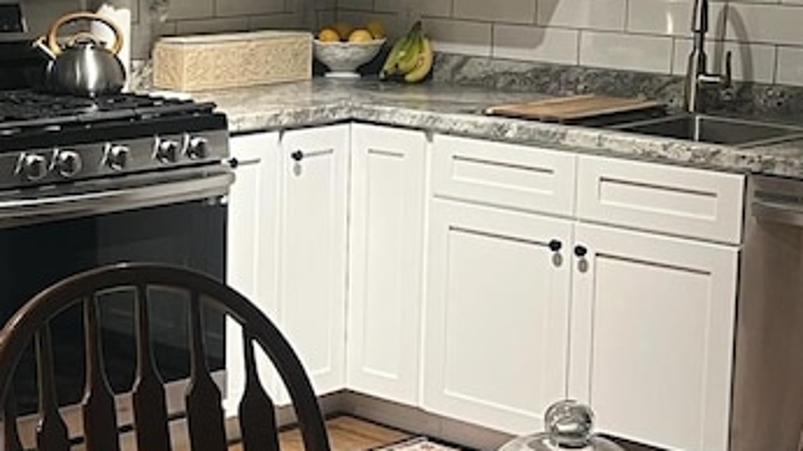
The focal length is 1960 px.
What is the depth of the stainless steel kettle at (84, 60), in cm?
489.1
